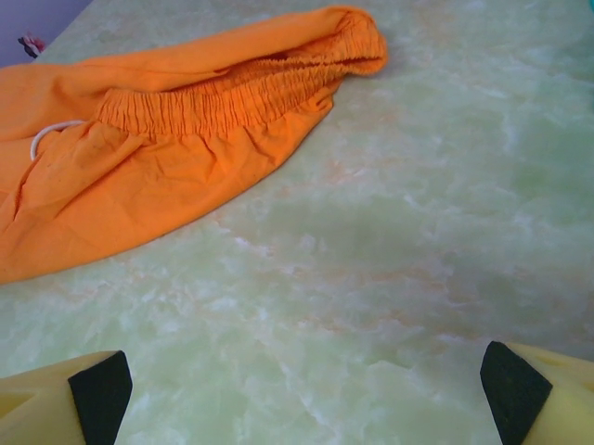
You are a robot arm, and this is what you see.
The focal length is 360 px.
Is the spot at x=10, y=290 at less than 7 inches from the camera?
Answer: no
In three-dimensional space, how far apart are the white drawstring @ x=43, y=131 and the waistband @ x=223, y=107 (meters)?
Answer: 0.195 meters
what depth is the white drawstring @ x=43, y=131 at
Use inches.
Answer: 14.6 inches
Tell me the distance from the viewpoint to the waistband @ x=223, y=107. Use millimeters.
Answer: 349 millimeters
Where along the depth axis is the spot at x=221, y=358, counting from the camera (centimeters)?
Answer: 26.8 centimeters
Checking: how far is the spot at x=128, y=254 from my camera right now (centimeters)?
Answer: 33.9 centimeters
